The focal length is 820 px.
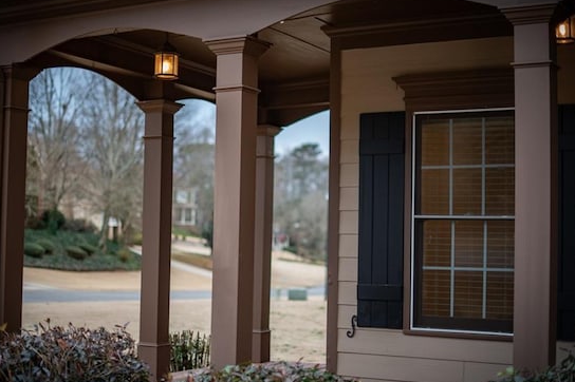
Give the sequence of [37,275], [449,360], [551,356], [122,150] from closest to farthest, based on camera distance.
[551,356]
[449,360]
[37,275]
[122,150]

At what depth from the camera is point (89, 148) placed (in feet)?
112

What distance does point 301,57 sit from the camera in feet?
28.6

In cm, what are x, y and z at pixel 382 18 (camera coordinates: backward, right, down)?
(-686, 79, -145)

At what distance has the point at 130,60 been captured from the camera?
8328 mm

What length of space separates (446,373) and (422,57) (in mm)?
2583

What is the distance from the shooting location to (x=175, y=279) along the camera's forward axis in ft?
111

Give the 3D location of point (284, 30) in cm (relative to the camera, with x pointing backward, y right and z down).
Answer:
(-751, -2, -148)

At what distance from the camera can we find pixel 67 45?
24.6 feet

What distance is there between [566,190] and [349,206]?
1.76 metres

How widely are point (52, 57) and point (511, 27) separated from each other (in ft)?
13.1

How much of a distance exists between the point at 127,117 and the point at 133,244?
17.9 feet

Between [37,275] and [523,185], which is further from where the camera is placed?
[37,275]

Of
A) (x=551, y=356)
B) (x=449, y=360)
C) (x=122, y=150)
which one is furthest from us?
(x=122, y=150)

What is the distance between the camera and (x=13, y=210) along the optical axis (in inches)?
272

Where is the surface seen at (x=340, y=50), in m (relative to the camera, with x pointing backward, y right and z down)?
(-7.11, 0.46, -1.23)

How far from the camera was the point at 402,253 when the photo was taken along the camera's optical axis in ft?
22.0

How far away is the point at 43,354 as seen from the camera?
5297mm

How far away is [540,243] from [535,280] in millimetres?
214

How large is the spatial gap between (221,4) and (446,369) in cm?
334

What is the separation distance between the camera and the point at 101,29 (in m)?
6.29

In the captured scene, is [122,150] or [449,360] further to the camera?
[122,150]

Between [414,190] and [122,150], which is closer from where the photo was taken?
[414,190]
